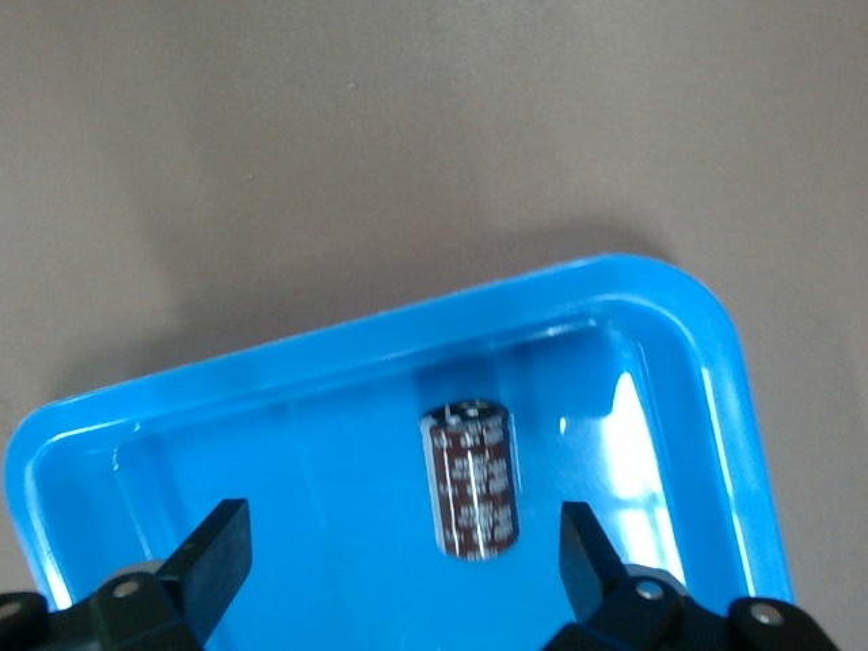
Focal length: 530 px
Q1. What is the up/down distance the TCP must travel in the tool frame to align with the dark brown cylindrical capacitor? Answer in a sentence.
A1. Aligning the fingers with the dark brown cylindrical capacitor, as seen in the wrist camera, takes a vertical move of 2.3cm up.

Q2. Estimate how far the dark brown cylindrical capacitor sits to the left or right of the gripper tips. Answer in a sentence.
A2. Compared with the fingertips, the dark brown cylindrical capacitor sits off to the side by 2.0cm right.

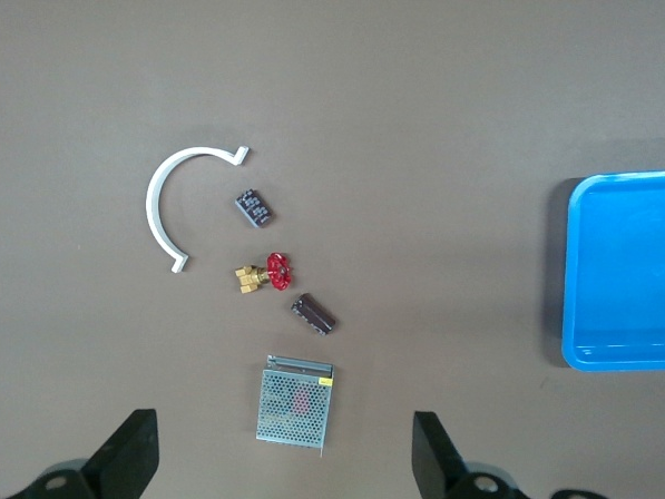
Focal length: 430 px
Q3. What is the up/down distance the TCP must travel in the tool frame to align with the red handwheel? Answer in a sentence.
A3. Aligning the fingers with the red handwheel, as seen in the wrist camera, takes a vertical move of 3.9cm up.

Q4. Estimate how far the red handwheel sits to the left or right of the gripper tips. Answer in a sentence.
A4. Compared with the fingertips, the red handwheel sits off to the side by 3.6cm left.

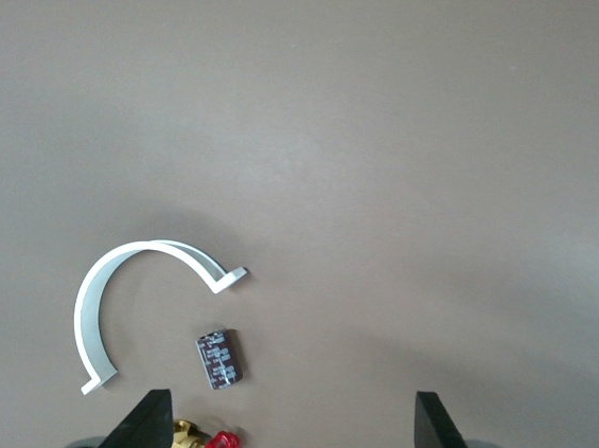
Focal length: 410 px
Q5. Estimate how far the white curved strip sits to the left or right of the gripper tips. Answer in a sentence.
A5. Compared with the fingertips, the white curved strip sits off to the side by 20.4cm left.

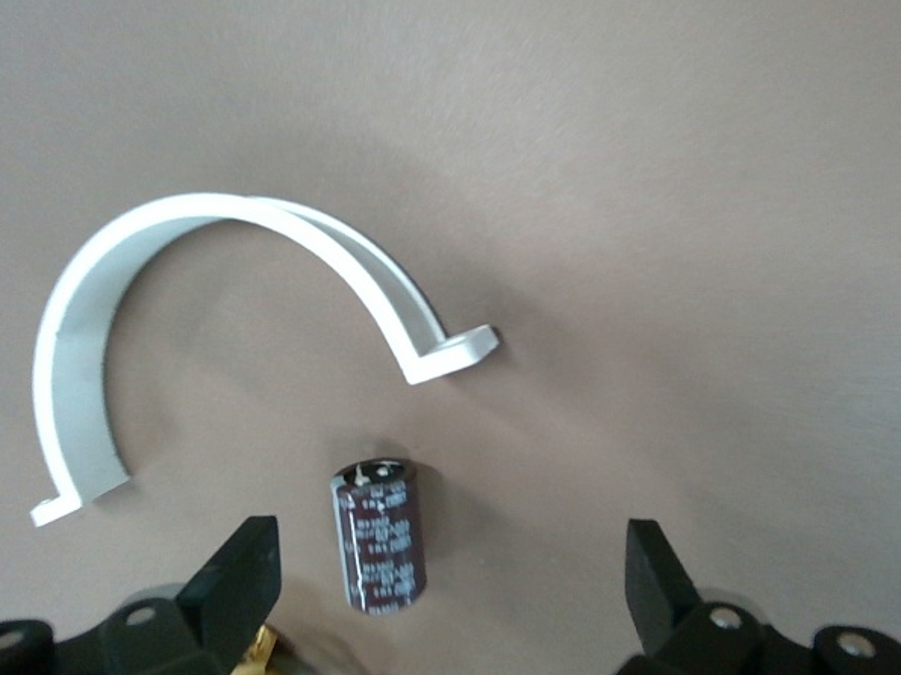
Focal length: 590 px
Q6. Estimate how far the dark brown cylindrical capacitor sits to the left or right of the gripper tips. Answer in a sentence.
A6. Compared with the fingertips, the dark brown cylindrical capacitor sits off to the side by 2.8cm left.

